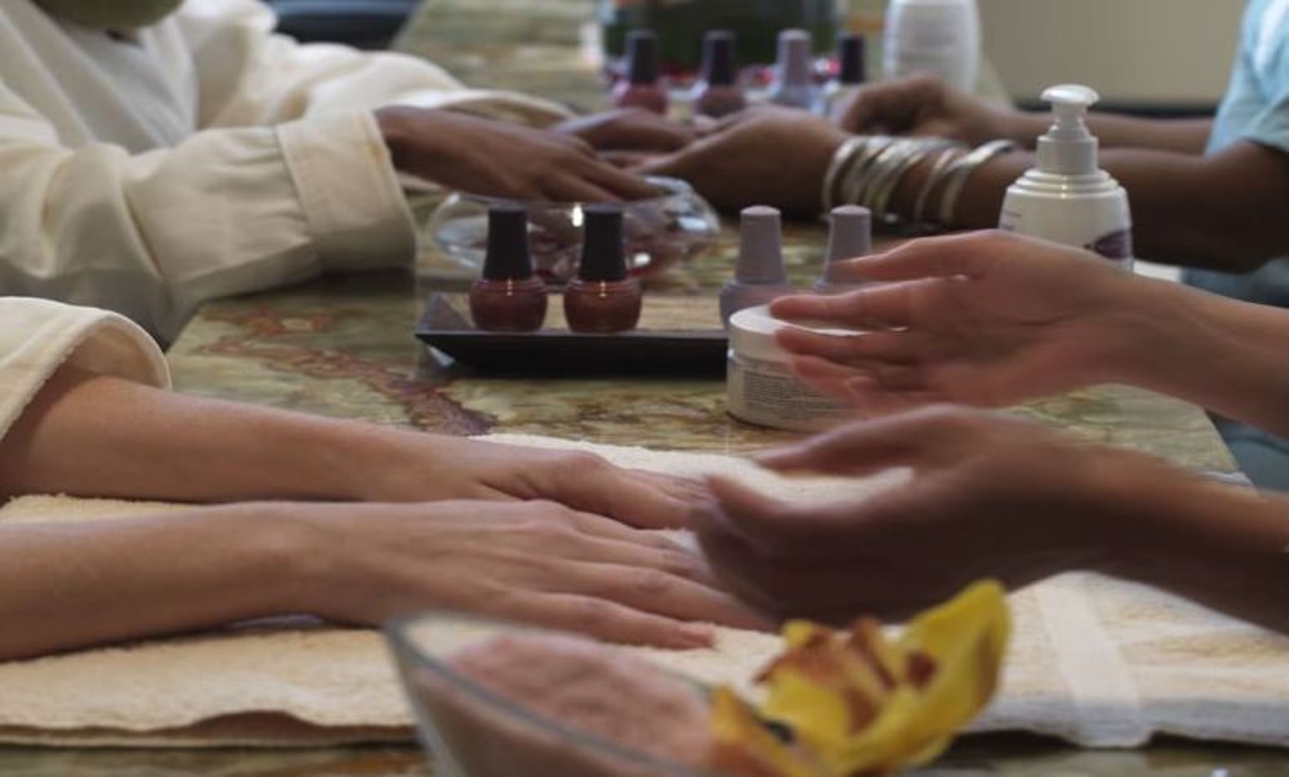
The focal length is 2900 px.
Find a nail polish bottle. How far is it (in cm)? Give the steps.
Position in the image: (602, 278)
Edges: (602, 333), (604, 206)
Apparent size = √((604 - 602)² + (333 - 206)²) = 127 px
True size ≈ 7.6 cm
Depth = focal length · true size / apparent size = 2900 · 7.6 / 127 = 173.5 cm
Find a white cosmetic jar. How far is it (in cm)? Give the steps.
Position in the image: (775, 377)
Edges: (731, 318), (815, 431)
Apparent size = √((815 - 731)² + (431 - 318)²) = 141 px
True size ≈ 7.8 cm
Depth = focal length · true size / apparent size = 2900 · 7.8 / 141 = 160.4 cm
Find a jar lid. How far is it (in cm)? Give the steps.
Position in the image: (765, 330)
Edges: (730, 333), (862, 330)
Apparent size = √((862 - 730)² + (333 - 330)²) = 132 px
True size ≈ 7.4 cm
Depth = focal length · true size / apparent size = 2900 · 7.4 / 132 = 162.6 cm
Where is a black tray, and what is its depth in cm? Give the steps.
Position in the image: (575, 345)
Edges: (417, 335), (726, 348)
Apparent size = √((726 - 417)² + (348 - 335)²) = 309 px
True size ≈ 18.4 cm
Depth = focal length · true size / apparent size = 2900 · 18.4 / 309 = 172.7 cm
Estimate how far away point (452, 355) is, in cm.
173.1
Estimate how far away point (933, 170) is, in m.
2.002
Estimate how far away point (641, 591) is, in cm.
134.3
